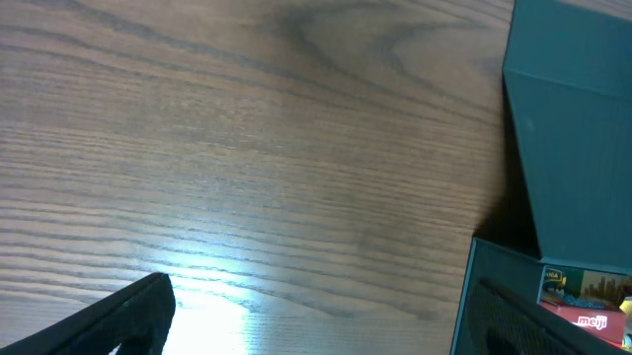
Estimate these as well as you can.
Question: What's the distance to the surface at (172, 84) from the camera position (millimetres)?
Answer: 266mm

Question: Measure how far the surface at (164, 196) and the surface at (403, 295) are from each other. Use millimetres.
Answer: 235mm

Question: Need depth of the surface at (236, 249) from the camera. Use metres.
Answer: 0.281m

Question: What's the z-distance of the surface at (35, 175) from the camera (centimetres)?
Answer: 25.5cm

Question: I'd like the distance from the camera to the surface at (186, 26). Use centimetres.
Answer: 26.5cm

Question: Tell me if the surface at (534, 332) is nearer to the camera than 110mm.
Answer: yes

